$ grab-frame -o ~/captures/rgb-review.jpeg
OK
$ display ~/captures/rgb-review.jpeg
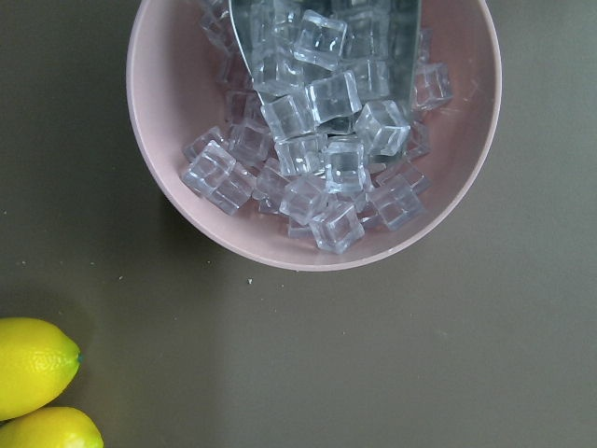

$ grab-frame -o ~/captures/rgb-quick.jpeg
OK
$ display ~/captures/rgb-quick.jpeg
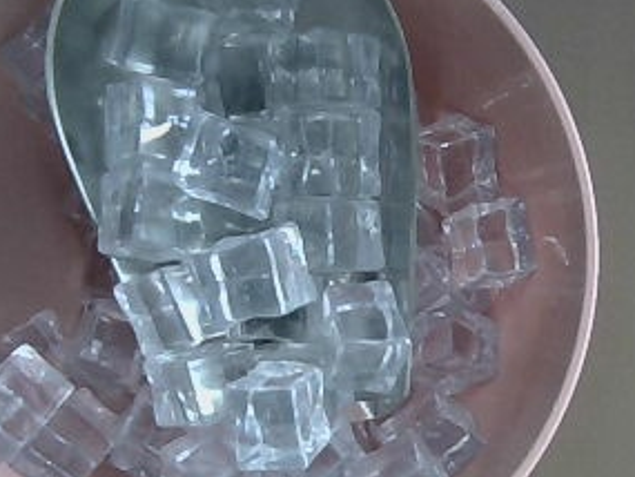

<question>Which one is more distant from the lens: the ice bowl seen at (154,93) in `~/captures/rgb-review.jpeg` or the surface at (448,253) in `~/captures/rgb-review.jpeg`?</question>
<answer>surface at (448,253) in `~/captures/rgb-review.jpeg`</answer>
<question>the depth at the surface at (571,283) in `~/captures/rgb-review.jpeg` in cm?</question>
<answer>34</answer>
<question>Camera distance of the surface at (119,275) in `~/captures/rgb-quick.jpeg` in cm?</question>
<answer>29</answer>
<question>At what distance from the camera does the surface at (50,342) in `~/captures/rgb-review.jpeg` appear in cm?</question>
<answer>30</answer>
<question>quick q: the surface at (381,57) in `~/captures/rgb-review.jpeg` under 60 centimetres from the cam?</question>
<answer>Yes</answer>
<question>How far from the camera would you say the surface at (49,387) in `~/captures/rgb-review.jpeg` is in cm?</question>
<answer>30</answer>
